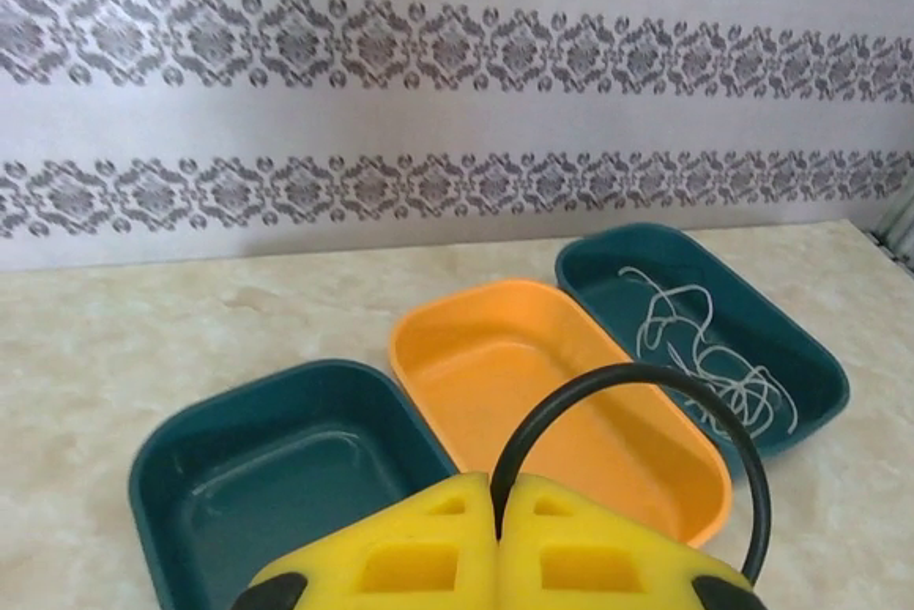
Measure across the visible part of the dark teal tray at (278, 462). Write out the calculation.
True size ≈ 16.6 cm
Edges: (146, 559), (396, 388)
Size in the image = √((396 - 146)² + (559 - 388)²) = 303 px
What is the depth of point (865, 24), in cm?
60.4
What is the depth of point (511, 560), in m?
0.067
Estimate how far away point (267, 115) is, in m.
0.494
